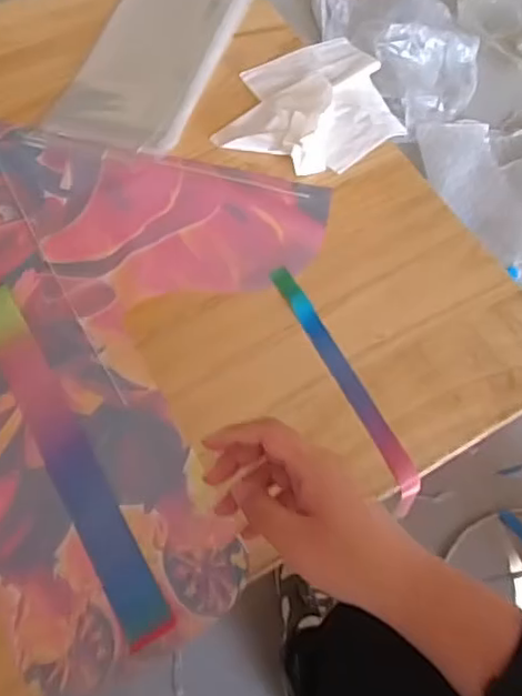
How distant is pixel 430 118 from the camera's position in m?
1.365

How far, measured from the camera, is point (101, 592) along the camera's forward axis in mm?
536

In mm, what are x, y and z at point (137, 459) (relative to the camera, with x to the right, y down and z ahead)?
(-109, 96, 578)

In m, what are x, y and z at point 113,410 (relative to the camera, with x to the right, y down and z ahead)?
(-0.134, 0.055, 0.594)

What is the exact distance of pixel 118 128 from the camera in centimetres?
71.9

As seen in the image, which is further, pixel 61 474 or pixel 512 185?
pixel 512 185

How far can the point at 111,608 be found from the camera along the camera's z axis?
531 millimetres

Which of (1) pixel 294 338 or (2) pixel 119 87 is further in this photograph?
(2) pixel 119 87

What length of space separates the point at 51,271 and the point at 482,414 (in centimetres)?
43.7

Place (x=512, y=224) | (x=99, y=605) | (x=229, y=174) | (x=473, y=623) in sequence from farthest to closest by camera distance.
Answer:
(x=512, y=224)
(x=229, y=174)
(x=99, y=605)
(x=473, y=623)

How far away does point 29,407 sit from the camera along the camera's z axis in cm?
59.3

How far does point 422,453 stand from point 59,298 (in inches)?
14.75

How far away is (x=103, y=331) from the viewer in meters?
0.628

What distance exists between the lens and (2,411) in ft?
1.928

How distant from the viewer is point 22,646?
51.7 cm

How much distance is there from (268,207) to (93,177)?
195mm

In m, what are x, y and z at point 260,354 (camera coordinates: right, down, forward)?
(-0.001, 0.005, 0.632)

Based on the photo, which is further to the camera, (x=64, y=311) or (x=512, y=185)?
(x=512, y=185)

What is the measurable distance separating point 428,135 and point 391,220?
75.6 cm

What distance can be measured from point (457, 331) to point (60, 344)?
1.269ft

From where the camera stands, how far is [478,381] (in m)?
0.631

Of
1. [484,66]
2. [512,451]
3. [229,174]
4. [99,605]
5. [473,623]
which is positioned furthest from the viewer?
[484,66]

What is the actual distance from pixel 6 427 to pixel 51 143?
0.329 metres
